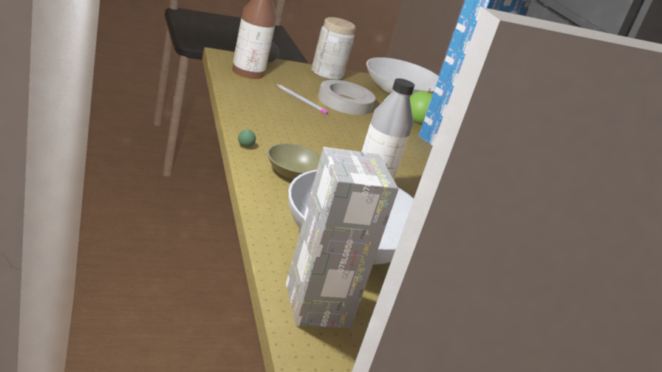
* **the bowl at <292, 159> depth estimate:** 1.065 metres
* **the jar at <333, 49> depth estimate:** 1.406 metres
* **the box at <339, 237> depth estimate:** 0.689 metres
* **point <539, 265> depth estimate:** 0.418 metres
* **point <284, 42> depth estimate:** 2.383 metres
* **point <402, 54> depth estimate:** 2.854 metres
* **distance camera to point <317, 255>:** 0.695 metres
